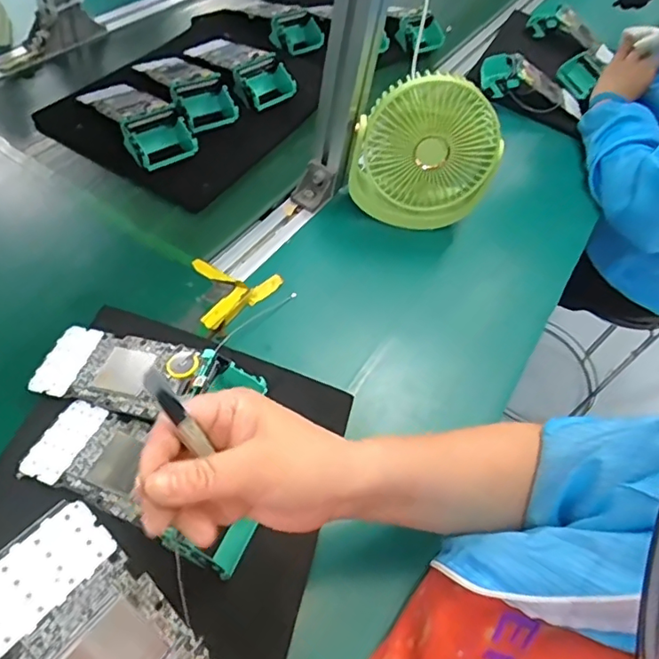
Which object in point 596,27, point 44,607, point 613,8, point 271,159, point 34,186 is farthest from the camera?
point 596,27

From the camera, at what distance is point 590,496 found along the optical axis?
0.337 meters

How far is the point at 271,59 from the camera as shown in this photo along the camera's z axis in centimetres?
74.2

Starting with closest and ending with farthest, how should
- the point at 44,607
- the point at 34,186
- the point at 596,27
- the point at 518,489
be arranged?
the point at 44,607 < the point at 518,489 < the point at 34,186 < the point at 596,27

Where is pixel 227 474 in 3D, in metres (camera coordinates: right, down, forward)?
(-0.051, 0.073, 0.275)

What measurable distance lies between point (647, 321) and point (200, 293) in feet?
3.123

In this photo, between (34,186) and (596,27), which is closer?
(34,186)

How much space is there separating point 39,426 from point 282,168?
43.9cm

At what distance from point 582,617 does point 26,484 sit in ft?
1.197

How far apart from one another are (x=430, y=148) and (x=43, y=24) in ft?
1.867

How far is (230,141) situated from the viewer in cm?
69.2

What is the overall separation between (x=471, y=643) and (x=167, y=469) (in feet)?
0.626

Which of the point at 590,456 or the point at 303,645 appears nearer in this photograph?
the point at 590,456

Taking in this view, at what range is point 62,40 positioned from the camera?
0.767 meters

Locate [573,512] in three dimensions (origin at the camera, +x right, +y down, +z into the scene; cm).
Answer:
(15.8, 11.9, 34.8)

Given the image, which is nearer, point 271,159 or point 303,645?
point 303,645

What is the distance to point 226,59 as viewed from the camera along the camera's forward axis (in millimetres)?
749

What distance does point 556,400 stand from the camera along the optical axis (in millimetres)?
1607

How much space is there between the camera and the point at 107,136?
65.8cm

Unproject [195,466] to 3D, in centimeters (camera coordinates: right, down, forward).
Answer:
(-6.7, 6.9, 27.5)

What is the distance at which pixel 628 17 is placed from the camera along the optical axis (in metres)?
0.863

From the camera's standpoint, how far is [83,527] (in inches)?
10.72

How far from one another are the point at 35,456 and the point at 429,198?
0.496m
